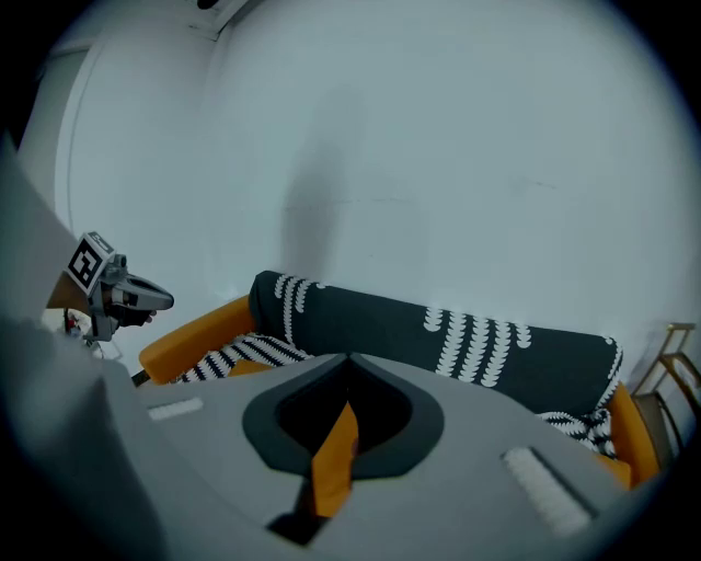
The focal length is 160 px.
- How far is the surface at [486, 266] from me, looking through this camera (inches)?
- The surface at [486, 266] sits 13.5 in from the camera.
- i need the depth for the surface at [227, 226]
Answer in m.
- The distance between the lens and the surface at [227, 226] is 0.857 m.
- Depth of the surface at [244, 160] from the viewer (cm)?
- The surface at [244, 160] sits 62.0 cm from the camera.
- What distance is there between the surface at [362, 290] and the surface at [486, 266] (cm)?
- Taking depth into account, the surface at [362, 290] and the surface at [486, 266] are 36.8 cm apart.
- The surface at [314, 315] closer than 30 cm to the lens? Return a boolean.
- False
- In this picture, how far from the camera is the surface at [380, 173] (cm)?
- The depth of the surface at [380, 173] is 39.8 cm.
